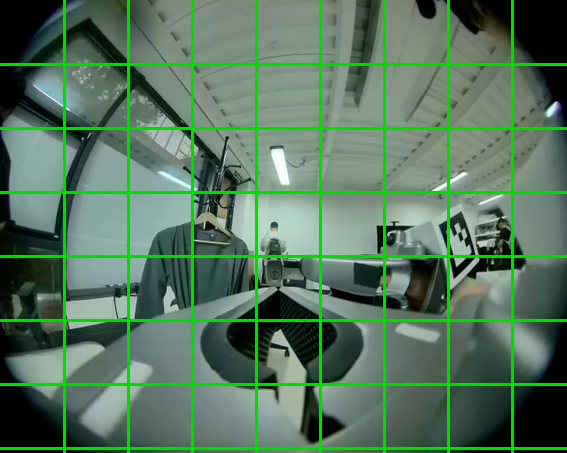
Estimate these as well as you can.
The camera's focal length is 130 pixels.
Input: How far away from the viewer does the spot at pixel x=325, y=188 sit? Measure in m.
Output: 3.41 meters
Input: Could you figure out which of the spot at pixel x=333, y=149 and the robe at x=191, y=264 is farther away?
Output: The spot at pixel x=333, y=149
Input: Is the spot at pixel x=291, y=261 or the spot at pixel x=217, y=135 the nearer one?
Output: The spot at pixel x=217, y=135
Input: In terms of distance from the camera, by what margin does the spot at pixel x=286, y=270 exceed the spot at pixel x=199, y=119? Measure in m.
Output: 1.66 meters
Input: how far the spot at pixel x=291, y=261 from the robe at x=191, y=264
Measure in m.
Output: 2.53 meters
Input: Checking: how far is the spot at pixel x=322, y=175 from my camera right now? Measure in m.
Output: 2.88 meters
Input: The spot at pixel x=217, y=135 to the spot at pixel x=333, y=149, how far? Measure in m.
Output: 2.01 meters
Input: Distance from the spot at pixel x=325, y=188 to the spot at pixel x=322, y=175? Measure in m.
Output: 0.61 meters
